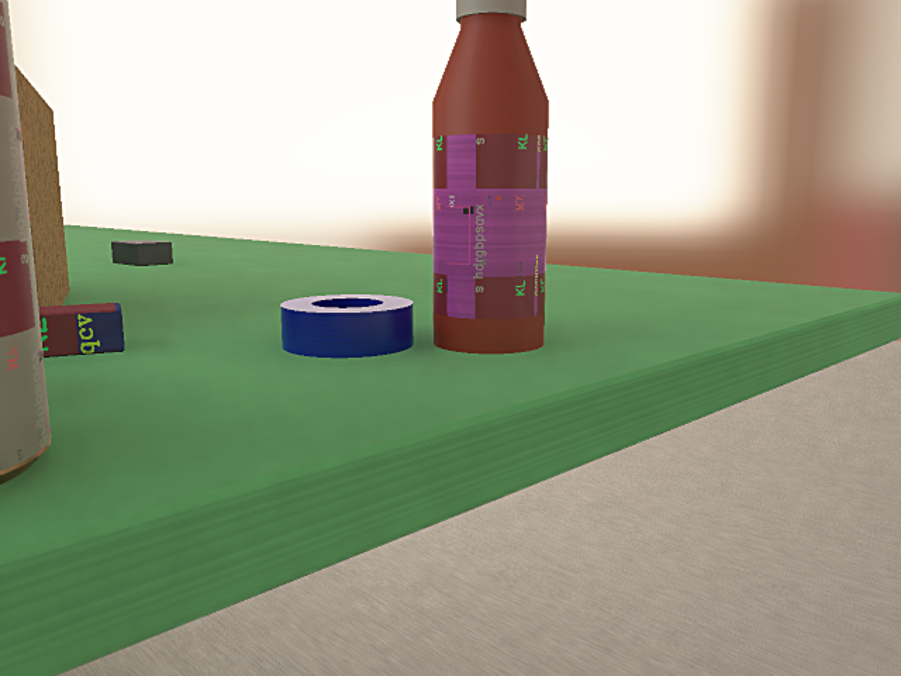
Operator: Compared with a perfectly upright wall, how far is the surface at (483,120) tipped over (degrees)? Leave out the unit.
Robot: 0
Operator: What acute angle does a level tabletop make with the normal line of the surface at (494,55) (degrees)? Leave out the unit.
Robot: 22
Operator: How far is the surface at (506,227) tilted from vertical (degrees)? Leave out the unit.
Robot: 0
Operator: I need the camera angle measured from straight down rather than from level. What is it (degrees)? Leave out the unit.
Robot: 79
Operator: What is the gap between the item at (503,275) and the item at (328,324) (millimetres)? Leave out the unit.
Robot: 9
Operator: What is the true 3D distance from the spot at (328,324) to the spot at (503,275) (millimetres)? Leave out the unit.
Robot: 75
